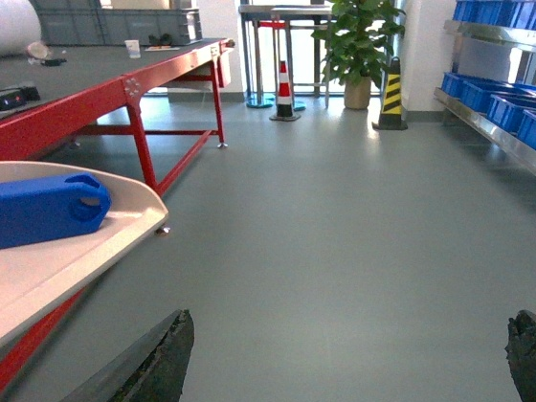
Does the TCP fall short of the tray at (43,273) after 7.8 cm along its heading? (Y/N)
Y
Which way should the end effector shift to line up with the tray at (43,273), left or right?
left
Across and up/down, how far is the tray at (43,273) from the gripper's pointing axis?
left by 21.2 cm; down by 9.4 cm
